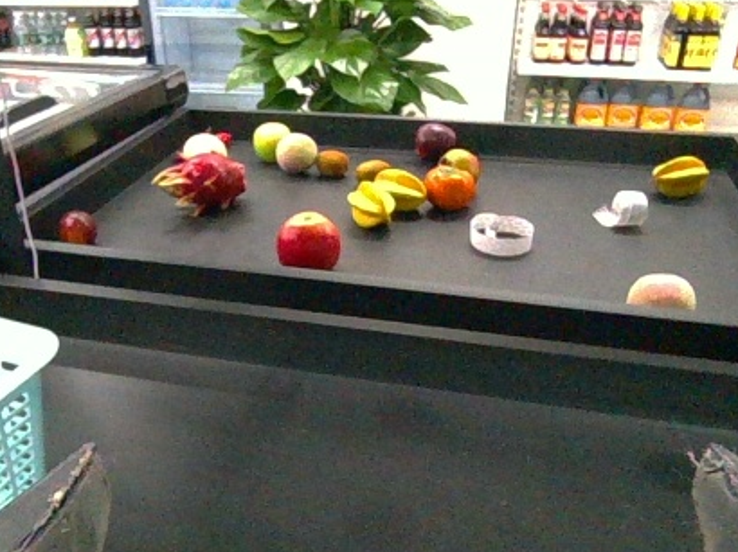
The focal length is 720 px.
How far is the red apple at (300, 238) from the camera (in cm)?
102.9
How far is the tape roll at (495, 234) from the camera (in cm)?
108.6
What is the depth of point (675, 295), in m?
0.899
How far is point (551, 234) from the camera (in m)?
1.154
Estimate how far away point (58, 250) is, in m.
0.971
